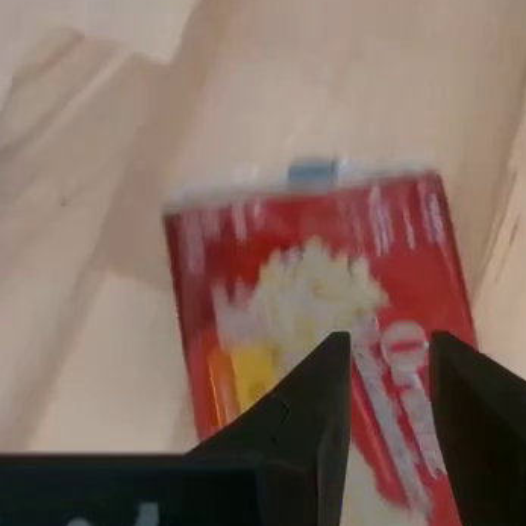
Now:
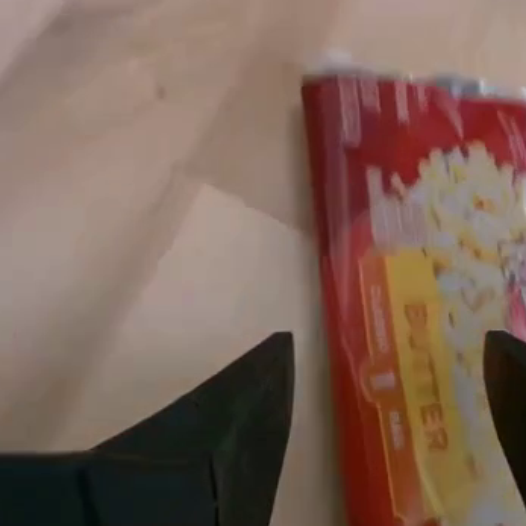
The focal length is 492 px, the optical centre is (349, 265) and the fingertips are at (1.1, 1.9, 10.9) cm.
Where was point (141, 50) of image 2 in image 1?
[43, 172]
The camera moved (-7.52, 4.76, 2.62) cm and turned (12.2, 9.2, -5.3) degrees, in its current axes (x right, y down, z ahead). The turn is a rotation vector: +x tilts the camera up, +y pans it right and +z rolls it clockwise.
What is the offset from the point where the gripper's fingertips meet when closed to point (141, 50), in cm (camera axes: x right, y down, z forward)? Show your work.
Same point in image 1: (43, 172)
Lens distortion: small
Corrected for the turn = (43, 172) rotated by (-12.2, -9.2, 5.3) degrees = (-63, 239)
Shift in x = -63 − 141 = -204 px
Pixels from centre = -63 − 349 = -412 px
Depth = (focal length × move right − pixels from centre × move ahead) ÷ shift = (492 × (-7.52) − (-412) × 2.62) ÷ (-204) = (-3699.84 − (-1079.44)) ÷ (-204) = -2620.4 ÷ (-204) = 12.8 cm
Right of the camera = (x − centre x) × depth ÷ focal length = (141 − 349) × 12.8 ÷ 492 = -5.4 cm
Down from the camera = (y − centre y) × depth ÷ focal length = (50 − 265) × 12.8 ÷ 492 = -5.6 cm
Offset = (right, down, depth) − fingertips = (-5.4, -5.6, 12.8) − (1.1, 1.9, 10.9) = (-6.5, -7.5, 1.9) cm
Between the fingers? no
